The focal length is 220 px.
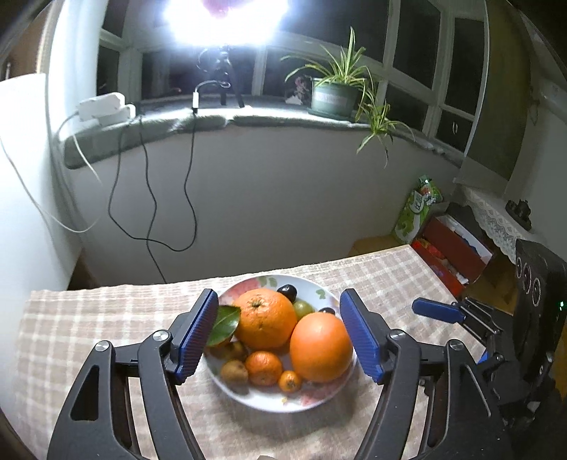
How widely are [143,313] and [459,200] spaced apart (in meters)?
1.419

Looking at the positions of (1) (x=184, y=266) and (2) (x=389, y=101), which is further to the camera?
(2) (x=389, y=101)

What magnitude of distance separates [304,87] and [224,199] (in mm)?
933

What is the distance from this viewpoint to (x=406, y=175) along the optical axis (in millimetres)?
726

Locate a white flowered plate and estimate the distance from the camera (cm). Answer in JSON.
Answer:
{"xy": [269, 398], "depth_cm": 17.3}

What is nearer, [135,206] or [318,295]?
[318,295]

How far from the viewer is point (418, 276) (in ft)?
1.211

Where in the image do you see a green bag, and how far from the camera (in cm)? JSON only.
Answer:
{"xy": [418, 209], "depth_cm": 76.3}

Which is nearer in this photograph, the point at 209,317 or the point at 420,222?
the point at 209,317

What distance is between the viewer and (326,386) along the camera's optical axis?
18.6cm

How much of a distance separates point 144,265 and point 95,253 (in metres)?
0.172

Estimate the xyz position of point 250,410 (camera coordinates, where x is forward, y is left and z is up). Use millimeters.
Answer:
(177, 31, -189)

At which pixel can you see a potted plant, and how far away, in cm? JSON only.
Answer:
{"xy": [337, 92], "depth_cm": 50.5}

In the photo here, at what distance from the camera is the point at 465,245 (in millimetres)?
605

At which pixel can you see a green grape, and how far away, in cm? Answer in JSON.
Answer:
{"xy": [304, 307], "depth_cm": 25.9}

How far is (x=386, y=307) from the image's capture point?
30.9cm

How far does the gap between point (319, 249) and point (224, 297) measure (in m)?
0.595

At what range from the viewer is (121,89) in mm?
705

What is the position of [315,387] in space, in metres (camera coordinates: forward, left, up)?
(0.188, -0.038, -0.161)

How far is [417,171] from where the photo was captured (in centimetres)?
73.1

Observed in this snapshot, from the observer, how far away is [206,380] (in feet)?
0.649
